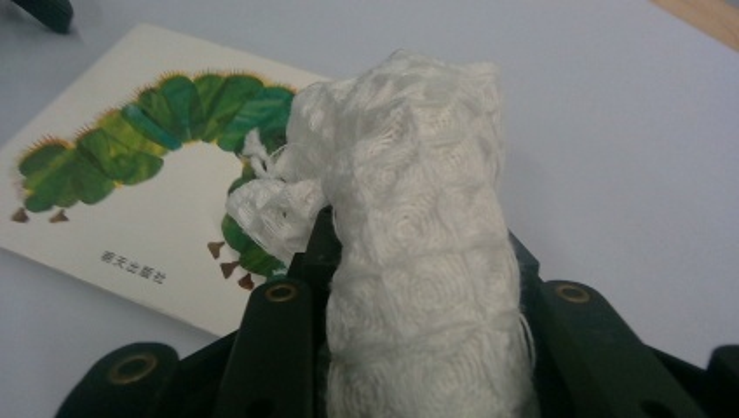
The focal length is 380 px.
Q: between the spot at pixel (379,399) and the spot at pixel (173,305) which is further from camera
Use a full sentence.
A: As for the spot at pixel (379,399) and the spot at pixel (173,305), the farther away is the spot at pixel (173,305).
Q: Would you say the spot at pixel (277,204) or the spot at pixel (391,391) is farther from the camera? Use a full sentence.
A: Comparing how far the spot at pixel (277,204) and the spot at pixel (391,391) are from the camera, the farther is the spot at pixel (277,204).
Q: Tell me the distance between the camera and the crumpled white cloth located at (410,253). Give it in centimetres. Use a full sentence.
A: Seen from the camera, the crumpled white cloth located at (410,253) lies at a depth of 6.9 cm.
